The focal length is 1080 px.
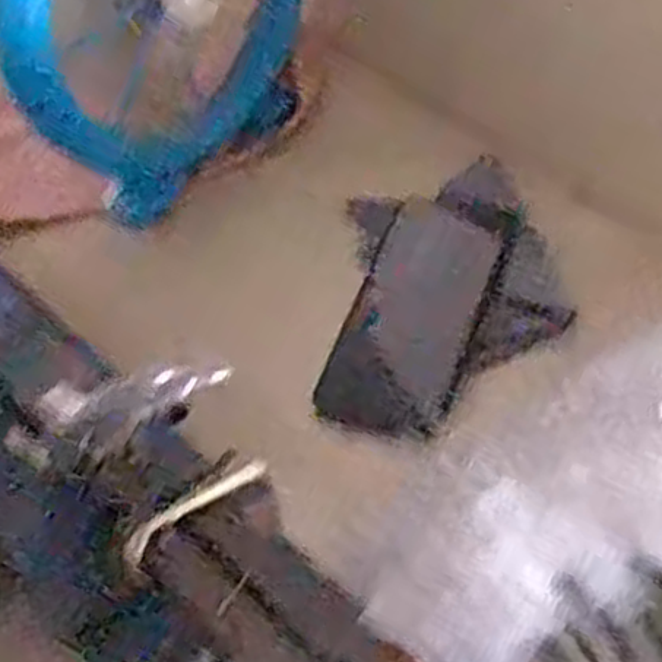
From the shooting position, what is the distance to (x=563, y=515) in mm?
415

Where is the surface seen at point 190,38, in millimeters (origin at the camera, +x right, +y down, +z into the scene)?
(-93, -193, 703)

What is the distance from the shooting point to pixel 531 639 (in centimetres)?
42.2

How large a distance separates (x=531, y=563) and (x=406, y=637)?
60mm

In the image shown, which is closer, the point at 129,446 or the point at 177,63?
the point at 129,446

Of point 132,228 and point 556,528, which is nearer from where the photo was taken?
point 556,528

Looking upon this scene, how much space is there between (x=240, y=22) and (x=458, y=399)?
0.31 m

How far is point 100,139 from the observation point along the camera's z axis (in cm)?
68.9

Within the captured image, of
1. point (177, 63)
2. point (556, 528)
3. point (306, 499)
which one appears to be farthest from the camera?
point (177, 63)

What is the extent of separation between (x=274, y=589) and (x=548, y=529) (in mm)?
108

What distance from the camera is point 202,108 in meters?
0.74

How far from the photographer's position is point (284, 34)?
2.434ft

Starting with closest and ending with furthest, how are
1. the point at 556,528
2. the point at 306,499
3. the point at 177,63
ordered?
the point at 556,528 → the point at 306,499 → the point at 177,63

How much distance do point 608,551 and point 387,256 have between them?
0.29 meters

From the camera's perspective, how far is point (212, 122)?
2.450 feet

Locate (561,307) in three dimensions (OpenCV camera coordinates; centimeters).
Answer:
(13.8, -1.4, 63.7)

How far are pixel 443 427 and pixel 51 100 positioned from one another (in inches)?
11.88

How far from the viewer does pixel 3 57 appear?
0.60 metres

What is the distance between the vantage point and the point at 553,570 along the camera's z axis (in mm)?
417

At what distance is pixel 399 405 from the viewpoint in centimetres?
59.8

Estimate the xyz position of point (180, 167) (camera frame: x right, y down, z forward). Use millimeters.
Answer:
(-105, -114, 748)

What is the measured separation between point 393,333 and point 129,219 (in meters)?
0.23
